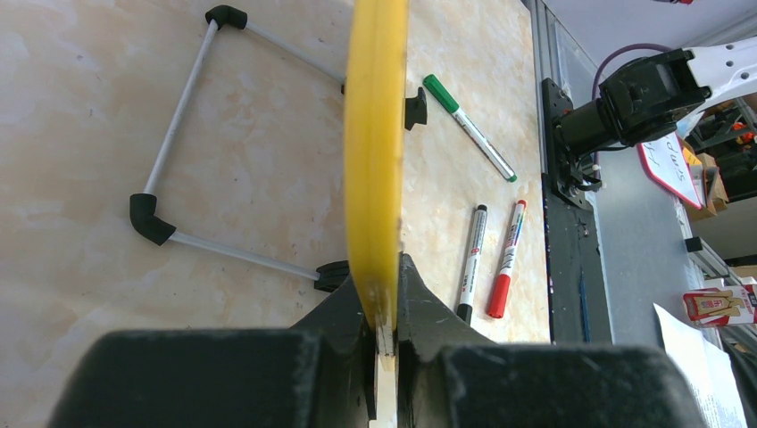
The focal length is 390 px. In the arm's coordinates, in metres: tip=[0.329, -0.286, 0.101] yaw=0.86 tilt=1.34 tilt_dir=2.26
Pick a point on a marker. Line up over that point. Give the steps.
Marker: at (432, 84)
Where the gripper would land: (292, 300)
Error right in the picture ~ 0.115 m
Error up in the picture ~ 0.214 m
Picture right, in the arm's axes = (cos(yaw), sin(yaw)) = (cos(0.86), sin(0.86)) = (0.652, 0.758)
Picture up, in the arm's axes = (-sin(yaw), cos(yaw)) = (-0.758, 0.652)
Move = error right * picture right + error up * picture up = 0.115 * (0.652, 0.758) + 0.214 * (-0.758, 0.652) = (-0.087, 0.227) m
New position = tip + move = (0.329, -0.286) + (-0.087, 0.227) = (0.242, -0.059) m
Distance to move = sqrt((-0.087)**2 + 0.227**2) = 0.243 m
Lined up before the move (within 0.02 m)? 0.243 >= 0.02, so no
